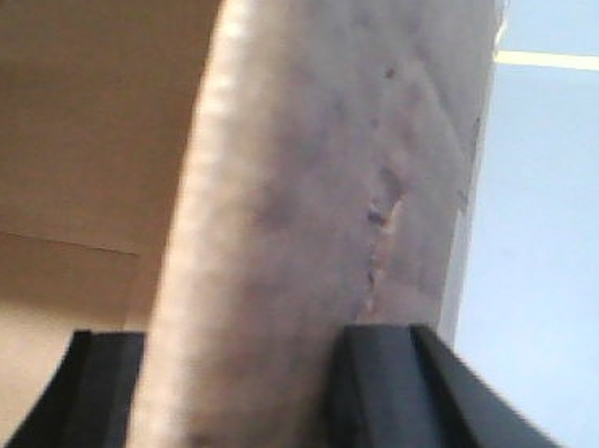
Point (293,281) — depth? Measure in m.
0.089 m.

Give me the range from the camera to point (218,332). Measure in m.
0.078 m.

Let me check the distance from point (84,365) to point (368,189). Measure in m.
0.046 m.

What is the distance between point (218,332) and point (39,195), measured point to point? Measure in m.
0.316 m.

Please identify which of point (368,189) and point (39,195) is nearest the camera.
Point (368,189).

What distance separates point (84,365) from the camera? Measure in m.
0.100 m.

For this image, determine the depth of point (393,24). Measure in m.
0.118 m.

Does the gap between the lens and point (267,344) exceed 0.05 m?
Yes.

